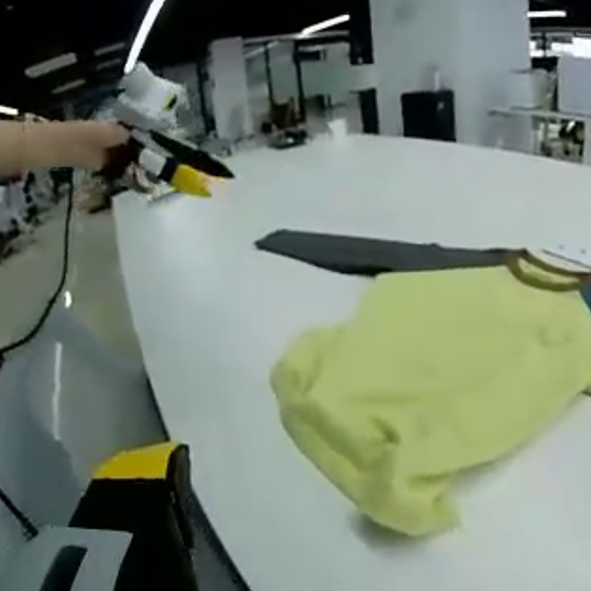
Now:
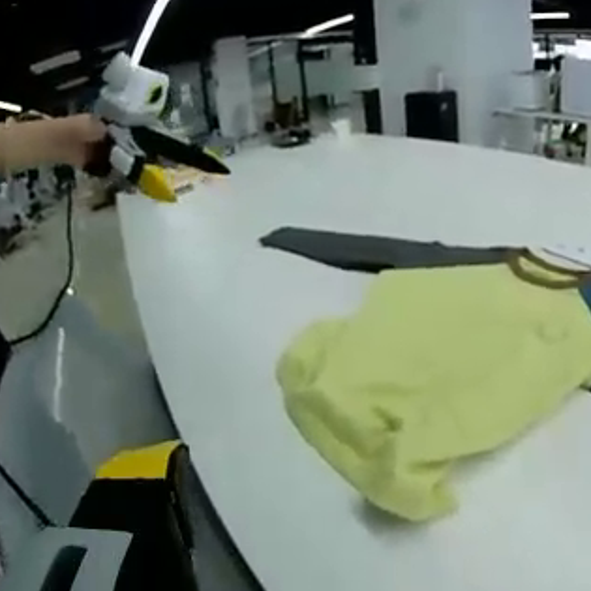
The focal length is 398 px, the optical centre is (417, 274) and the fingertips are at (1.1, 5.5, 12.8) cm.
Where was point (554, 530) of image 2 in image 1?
[557, 541]
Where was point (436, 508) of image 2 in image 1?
[436, 523]
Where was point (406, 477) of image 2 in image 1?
[405, 492]
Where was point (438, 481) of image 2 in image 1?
[438, 495]
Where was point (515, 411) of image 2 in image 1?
[516, 420]
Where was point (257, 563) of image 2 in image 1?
[252, 578]
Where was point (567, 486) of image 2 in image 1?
[570, 496]
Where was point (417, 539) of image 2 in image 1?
[416, 554]
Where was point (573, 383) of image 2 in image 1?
[576, 389]
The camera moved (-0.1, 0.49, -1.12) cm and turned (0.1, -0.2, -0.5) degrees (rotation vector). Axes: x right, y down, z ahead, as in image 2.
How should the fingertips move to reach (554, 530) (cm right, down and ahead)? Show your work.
In image 1: (557, 541)
Lens distortion: too large to triangulate
Estimated depth: about 23.1 cm
Right of the camera: about 9.8 cm
Down from the camera: about 18.4 cm
Offset = (right, down, depth) - fingertips = (9.8, 18.4, 23.1) - (1.1, 5.5, 12.8) = (8.7, 12.9, 10.3) cm
Between the fingers? no
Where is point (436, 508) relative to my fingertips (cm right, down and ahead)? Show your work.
In image 1: (436, 523)
Lens distortion: too large to triangulate
Estimated depth: about 25.1 cm
Right of the camera: about 1.3 cm
Down from the camera: about 16.9 cm
Offset = (right, down, depth) - fingertips = (1.3, 16.9, 25.1) - (1.1, 5.5, 12.8) = (0.2, 11.4, 12.3) cm
Between the fingers? no
